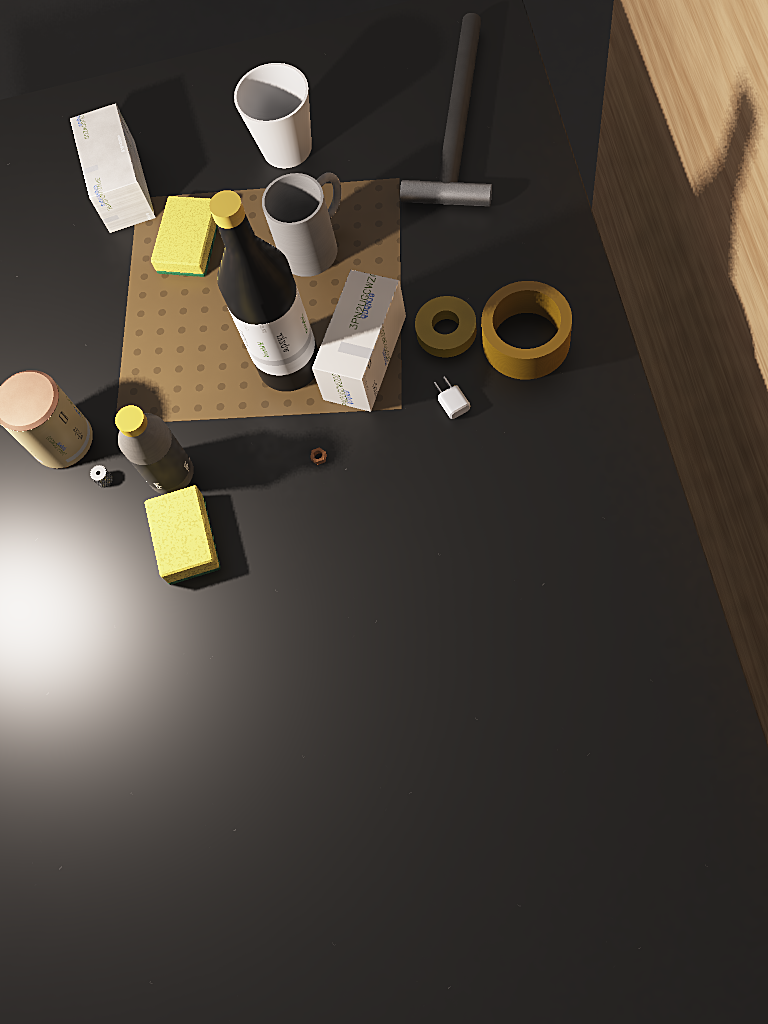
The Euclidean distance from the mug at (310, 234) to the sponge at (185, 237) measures 18 cm.
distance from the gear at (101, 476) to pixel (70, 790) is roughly 35 cm
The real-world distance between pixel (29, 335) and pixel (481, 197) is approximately 58 cm.
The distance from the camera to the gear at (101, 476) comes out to 122 cm.
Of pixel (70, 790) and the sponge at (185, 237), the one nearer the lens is pixel (70, 790).
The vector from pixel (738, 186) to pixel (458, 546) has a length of 52 cm.
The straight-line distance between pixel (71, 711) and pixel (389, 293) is 57 cm.
